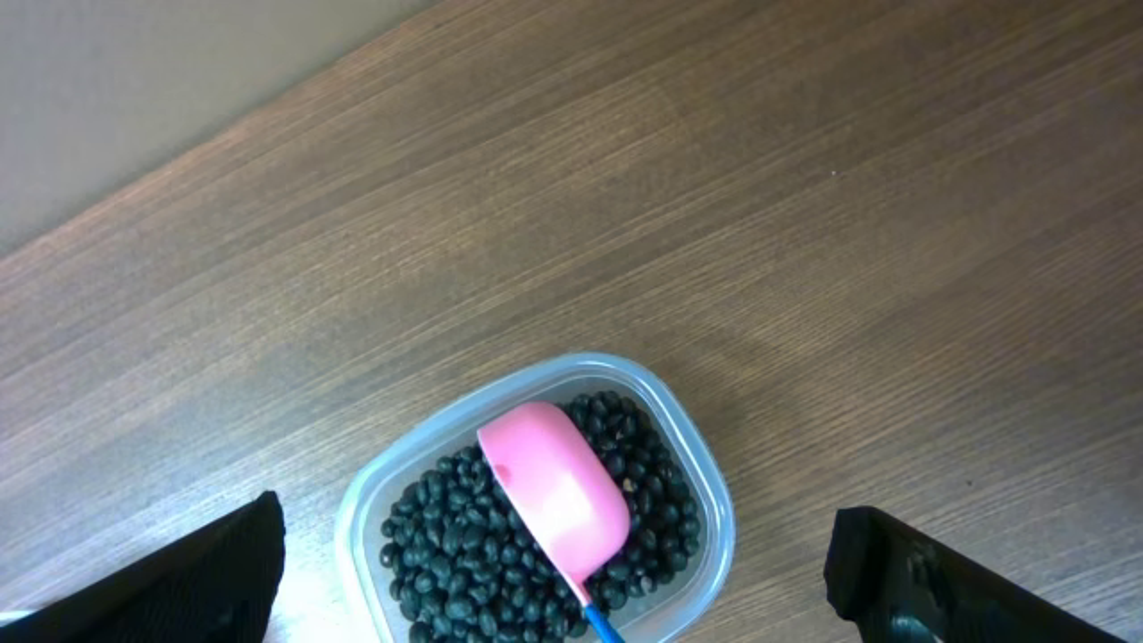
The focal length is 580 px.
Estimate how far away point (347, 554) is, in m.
0.246
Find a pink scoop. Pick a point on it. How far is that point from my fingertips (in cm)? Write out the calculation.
Where the fingertips would meet: pixel (564, 533), depth ≈ 9.5 cm
Pink scoop: pixel (565, 497), depth ≈ 21.4 cm
Ahead = object depth − fingertip depth = 21.4 − 9.5 = 11.9 cm
Right of the fingertips ≈ 0.0 cm
Down from the fingertips ≈ 3.1 cm
Total distance = √(ahead² + right² + down²) = √(11.9² + 0.0² + 3.1²) = 12.3 cm
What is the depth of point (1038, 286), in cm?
28.5
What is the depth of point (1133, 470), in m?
0.259
